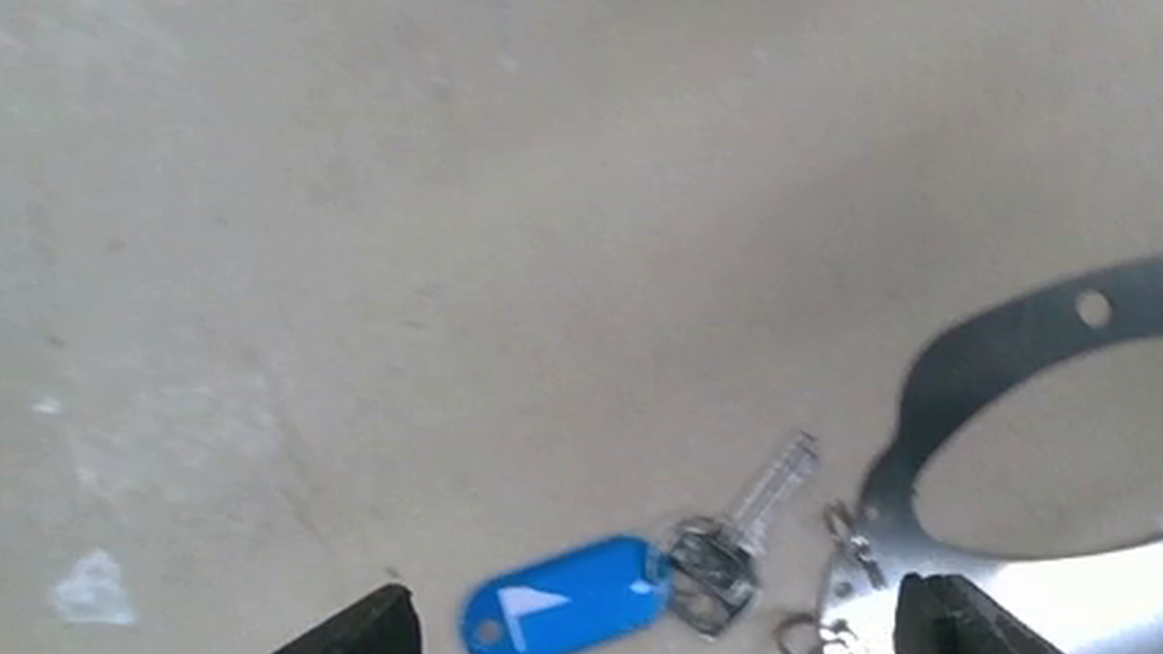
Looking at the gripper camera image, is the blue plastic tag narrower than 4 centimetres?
yes

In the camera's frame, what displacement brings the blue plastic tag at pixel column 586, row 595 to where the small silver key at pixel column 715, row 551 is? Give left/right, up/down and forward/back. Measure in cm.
right: 2.9, up: 0.9 and forward: 0.9

